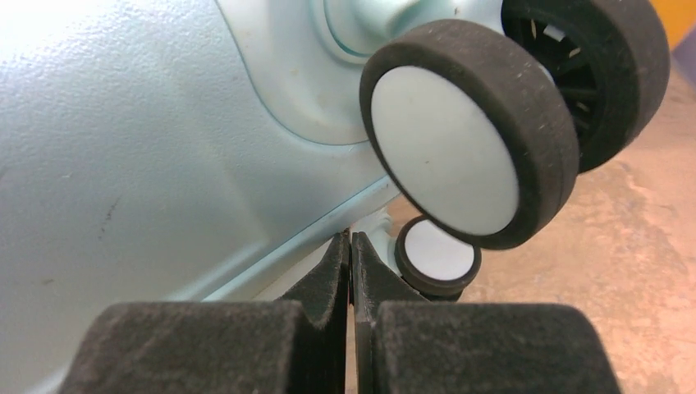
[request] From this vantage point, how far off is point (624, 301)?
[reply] Somewhere near 25.2 cm.
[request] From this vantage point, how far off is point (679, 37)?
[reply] Somewhere near 21.5 cm.
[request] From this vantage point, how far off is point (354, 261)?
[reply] Somewhere near 11.1 cm.
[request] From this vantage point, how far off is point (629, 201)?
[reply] Somewhere near 29.5 cm.
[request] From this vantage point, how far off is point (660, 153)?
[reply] Somewhere near 32.0 cm.
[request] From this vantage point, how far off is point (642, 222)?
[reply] Somewhere near 28.4 cm.
